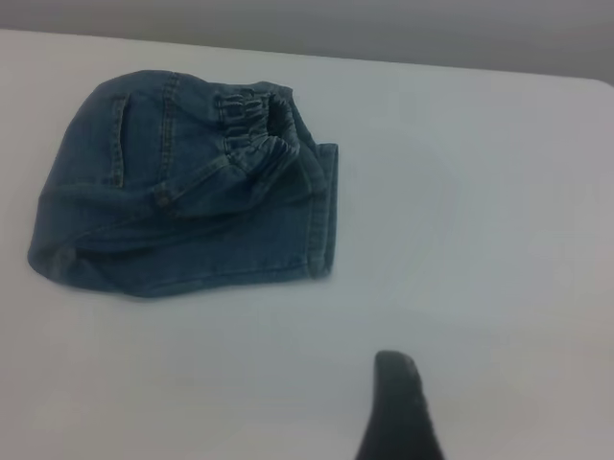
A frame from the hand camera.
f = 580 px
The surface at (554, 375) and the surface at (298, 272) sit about 21.4 centimeters from each other.
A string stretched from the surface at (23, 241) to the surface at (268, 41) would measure 42.1 centimeters.
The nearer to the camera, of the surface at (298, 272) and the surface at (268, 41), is the surface at (298, 272).
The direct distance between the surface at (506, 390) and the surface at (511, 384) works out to 0.7 centimeters.
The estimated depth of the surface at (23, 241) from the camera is 53.4 centimeters.
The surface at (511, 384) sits 44.2 centimeters from the camera.
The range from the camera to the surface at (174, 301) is 49.0 centimeters.
